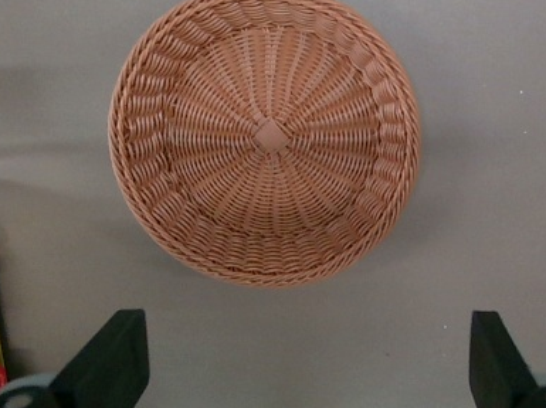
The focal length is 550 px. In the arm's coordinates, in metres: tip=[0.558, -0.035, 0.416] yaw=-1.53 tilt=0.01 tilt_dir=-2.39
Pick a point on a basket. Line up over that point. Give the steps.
Basket: at (263, 122)
Where the gripper would land: (336, 126)
Error right in the picture ≈ -0.075 m
Error up in the picture ≈ 0.005 m
Picture right, in the arm's axes = (cos(yaw), sin(yaw)) = (cos(-1.53), sin(-1.53)) = (0.041, -0.999)
Picture up, in the arm's axes = (-sin(yaw), cos(yaw)) = (0.999, 0.041)
Move = error right × picture right + error up × picture up = -0.075 × (0.041, -0.999) + 0.005 × (0.999, 0.041) = (0.002, 0.075) m
Target = tip + move = (0.558, -0.035) + (0.002, 0.075) = (0.560, 0.040) m
Length of the move = √(0.002² + 0.075²) = 0.075 m
Lined up before the move (within 0.02 m)? 0.075 ≥ 0.02, so no
